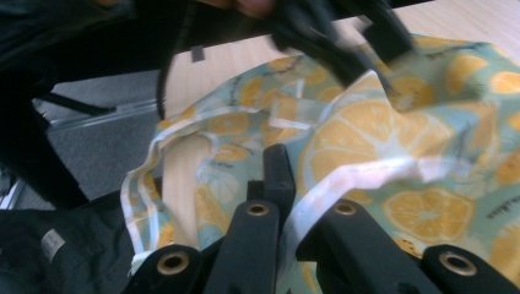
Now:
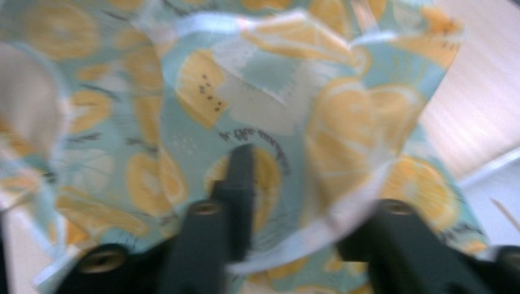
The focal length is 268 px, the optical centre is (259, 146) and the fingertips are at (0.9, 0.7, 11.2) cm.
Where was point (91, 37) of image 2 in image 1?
[245, 125]
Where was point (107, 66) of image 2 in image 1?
[250, 137]
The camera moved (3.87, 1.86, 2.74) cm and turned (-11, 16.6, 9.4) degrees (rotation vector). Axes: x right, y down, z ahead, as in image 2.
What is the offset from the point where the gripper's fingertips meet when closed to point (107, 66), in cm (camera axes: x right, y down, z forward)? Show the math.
Match in image 1: (250, 137)
Lens distortion: small
With the camera's turn undone = (250, 137) rotated by (11, -16.6, -9.4) degrees = (162, 91)
Disparity in x = 162 - 107 = 55 px
Pixels from centre = 162 - 259 = -97 px
Depth = (focal length × move right - pixels from centre × move ahead) / disparity = (268 × 3.87 - (-97) × 2.74) / 55 = (1037.16 - (-265.78)) / 55 = 1302.94 / 55 = 23.7 cm
Right of the camera ≈ -13.6 cm
Down from the camera ≈ -7.2 cm
Offset = (right, down, depth) - fingertips = (-13.6, -7.2, 23.7) - (0.9, 0.7, 11.2) = (-14.5, -7.9, 12.5) cm
Is that point where the fingertips would close? no
